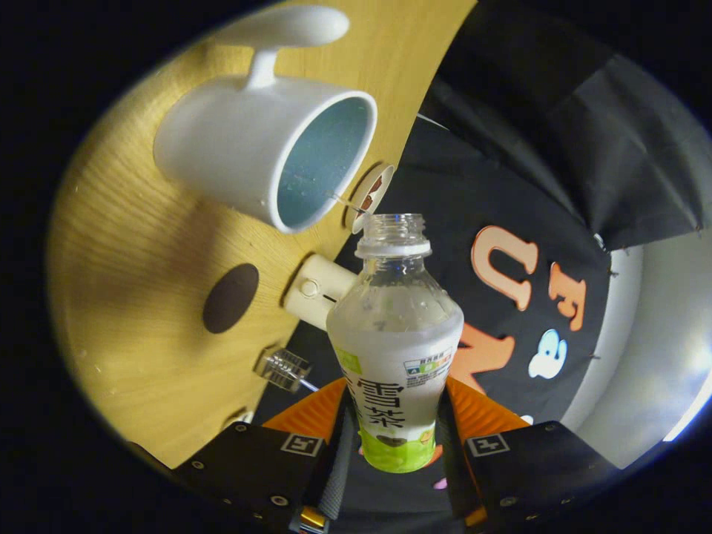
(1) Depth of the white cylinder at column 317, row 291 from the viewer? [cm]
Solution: About 39.8 centimetres
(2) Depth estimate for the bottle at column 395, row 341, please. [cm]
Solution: About 7.7 centimetres
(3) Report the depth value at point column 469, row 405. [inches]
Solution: About 3.5 inches
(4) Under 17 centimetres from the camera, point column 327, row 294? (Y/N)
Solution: N
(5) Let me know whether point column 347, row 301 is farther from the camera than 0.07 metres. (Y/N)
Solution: Y
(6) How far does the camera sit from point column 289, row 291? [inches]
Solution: About 15.5 inches
